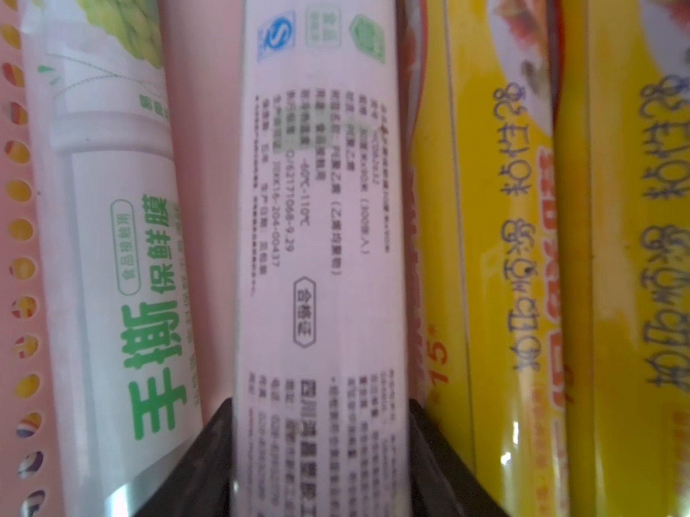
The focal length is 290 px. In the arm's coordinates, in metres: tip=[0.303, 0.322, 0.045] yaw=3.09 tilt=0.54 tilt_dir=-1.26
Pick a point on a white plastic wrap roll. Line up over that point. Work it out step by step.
White plastic wrap roll: at (97, 95)
Spot straight below the gripper: (316, 419)
Gap right in the image ~ -0.081 m
Gap up in the image ~ 0.105 m
Image right, in the arm's axes = (cos(yaw), sin(yaw)) = (cos(3.09), sin(3.09)) = (-0.999, 0.052)
Image up, in the arm's axes = (-sin(yaw), cos(yaw)) = (-0.052, -0.999)
Move = gap right * image right + gap up * image up = -0.081 * (-0.999, 0.052) + 0.105 * (-0.052, -0.999) = (0.075, -0.109) m
Goal = tip + move = (0.303, 0.322) + (0.075, -0.109) = (0.378, 0.213) m
Length of the move = sqrt(0.075**2 + (-0.109)**2) = 0.132 m
Lined up before the move (within 0.02 m)? 0.132 >= 0.02, so no
